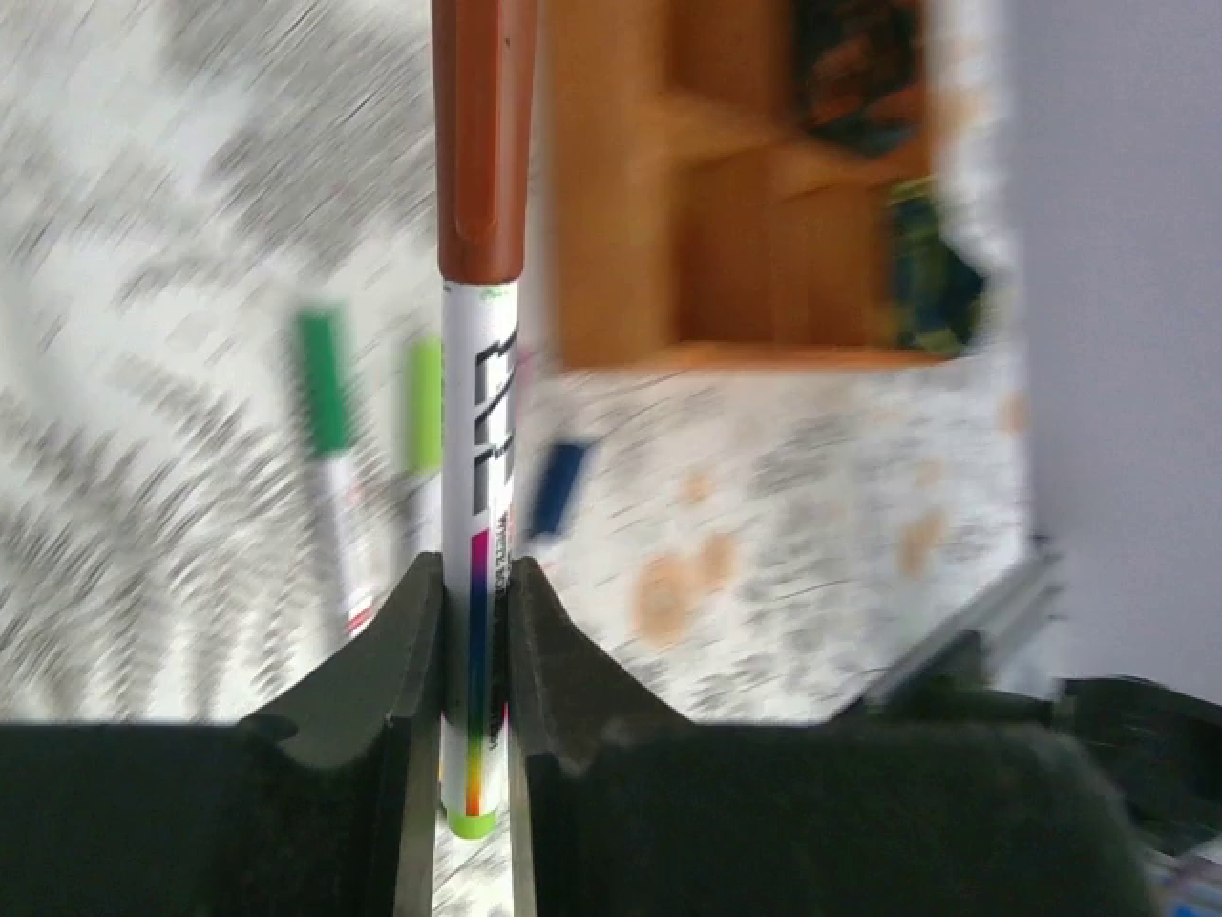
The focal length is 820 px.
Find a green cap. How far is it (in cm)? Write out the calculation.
Location: (417, 363)
Edges: (424, 339), (424, 470)
Size in pixels = 470 - 339 = 131 px
Physical size ≈ 4.2 cm
Depth = focal length × physical size / size in pixels = 820 × 4.2 / 131 = 26.3 cm
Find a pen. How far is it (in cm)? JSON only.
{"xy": [466, 71], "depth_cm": 8.3}
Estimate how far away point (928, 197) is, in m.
0.389
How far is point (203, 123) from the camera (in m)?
0.214
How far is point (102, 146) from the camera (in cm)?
19.7
